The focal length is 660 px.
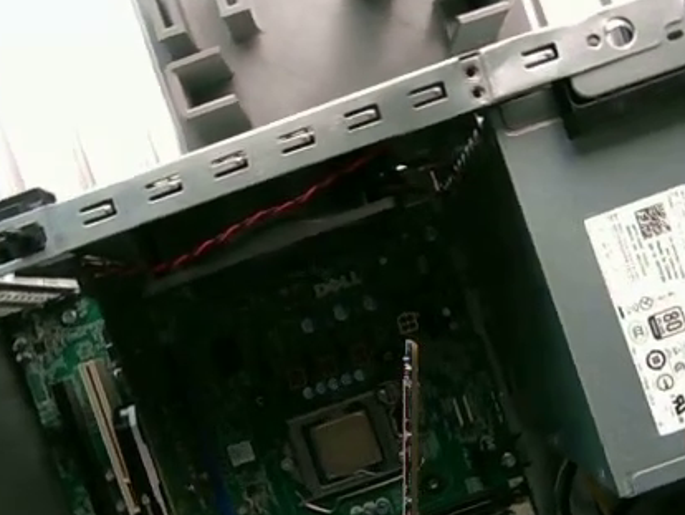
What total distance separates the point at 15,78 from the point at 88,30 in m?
0.050

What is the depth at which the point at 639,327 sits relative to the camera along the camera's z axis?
0.215 metres

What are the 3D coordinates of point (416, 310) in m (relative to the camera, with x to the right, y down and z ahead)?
(0.041, 0.029, 0.358)

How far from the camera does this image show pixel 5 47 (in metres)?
0.397

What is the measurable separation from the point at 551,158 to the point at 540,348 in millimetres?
81

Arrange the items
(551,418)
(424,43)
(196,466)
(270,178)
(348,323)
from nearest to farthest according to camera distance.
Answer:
(270,178) < (551,418) < (196,466) < (348,323) < (424,43)

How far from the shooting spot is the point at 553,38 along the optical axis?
0.212 m

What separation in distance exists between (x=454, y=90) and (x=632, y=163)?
0.217 feet

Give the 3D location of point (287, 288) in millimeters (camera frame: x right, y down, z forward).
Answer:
(-30, 18, 362)

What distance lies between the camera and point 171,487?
29.0 cm

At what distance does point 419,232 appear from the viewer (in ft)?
1.191

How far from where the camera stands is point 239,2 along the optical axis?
363 mm

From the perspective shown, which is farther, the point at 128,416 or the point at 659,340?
the point at 128,416

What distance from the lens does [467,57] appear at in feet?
0.694

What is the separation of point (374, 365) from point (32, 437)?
19.0 cm

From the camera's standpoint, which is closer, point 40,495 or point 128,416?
point 128,416

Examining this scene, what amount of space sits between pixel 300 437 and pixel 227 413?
0.141 ft

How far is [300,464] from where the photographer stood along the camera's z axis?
13.74 inches

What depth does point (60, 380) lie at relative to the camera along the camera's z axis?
1.172 ft

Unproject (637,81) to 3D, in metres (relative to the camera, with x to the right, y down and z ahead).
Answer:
(0.095, -0.056, 0.212)

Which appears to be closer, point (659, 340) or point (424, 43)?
point (659, 340)

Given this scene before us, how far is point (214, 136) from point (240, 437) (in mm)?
167

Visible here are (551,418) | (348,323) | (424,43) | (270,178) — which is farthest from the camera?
(424,43)
